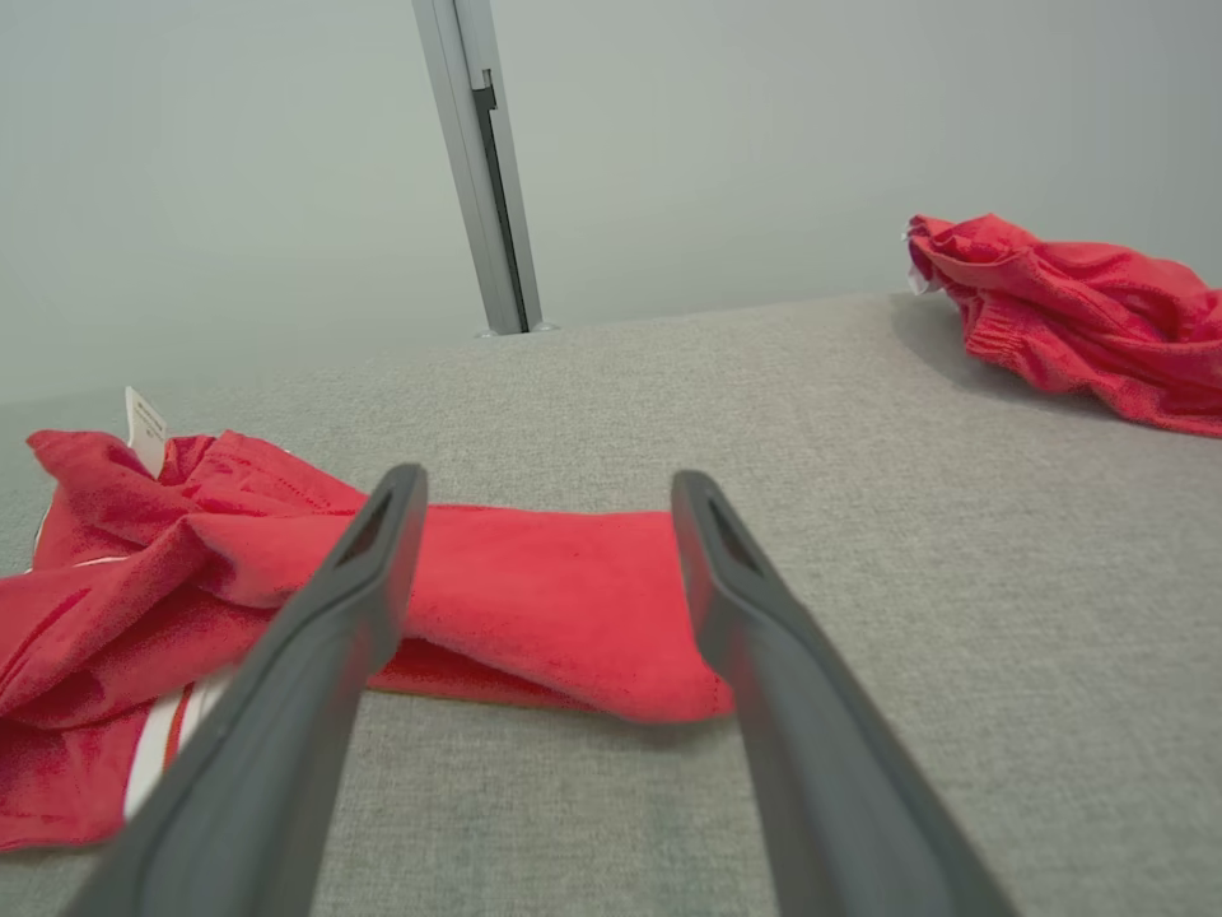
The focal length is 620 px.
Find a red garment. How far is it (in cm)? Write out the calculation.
Position in the image: (1119, 326)
Endpoints: (1105, 404), (1148, 257)
Apparent size = √((1148 − 1105)² + (404 − 257)²) = 153 px
Real size ≈ 6.3 cm
Depth = focal length × real size / apparent size = 620 × 6.3 / 153 = 25.5 cm
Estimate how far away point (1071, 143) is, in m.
0.558
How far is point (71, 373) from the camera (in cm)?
79.2
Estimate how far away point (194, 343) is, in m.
0.749
